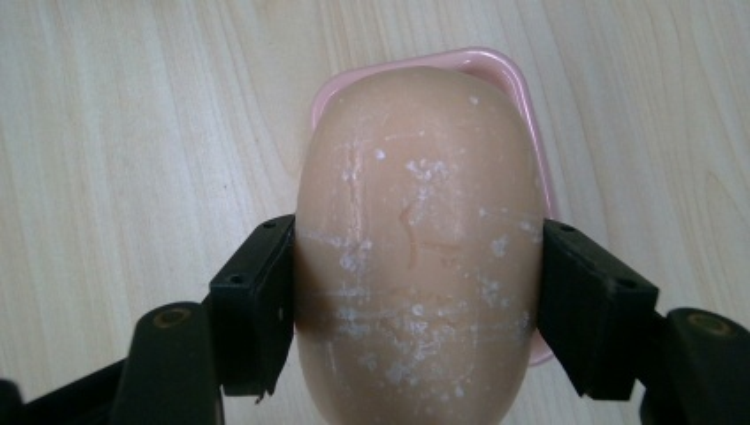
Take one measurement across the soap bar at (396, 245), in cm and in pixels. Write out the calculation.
Physical size ≈ 5.2 cm
Edge pixels: (296, 244), (540, 247)
Size in pixels = √((540 - 296)² + (247 - 244)²) = 244 px
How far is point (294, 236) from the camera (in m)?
0.086
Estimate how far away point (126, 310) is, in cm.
17.7
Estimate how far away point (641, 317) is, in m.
0.065
